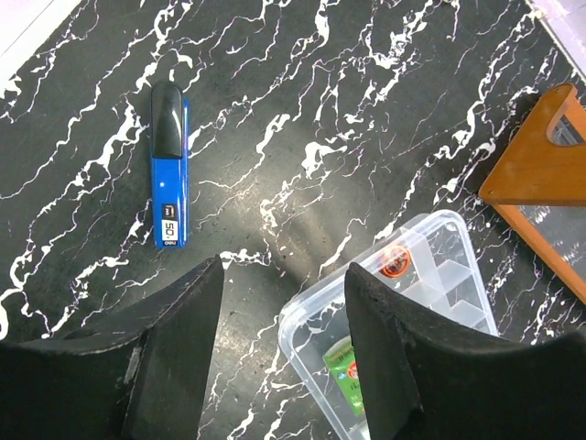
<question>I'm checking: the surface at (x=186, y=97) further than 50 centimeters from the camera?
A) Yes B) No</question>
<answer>B</answer>
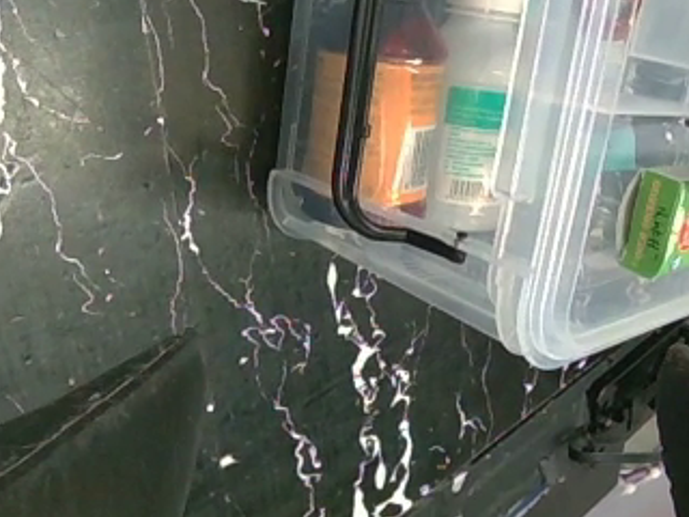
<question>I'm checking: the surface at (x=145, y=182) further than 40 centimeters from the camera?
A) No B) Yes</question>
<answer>A</answer>
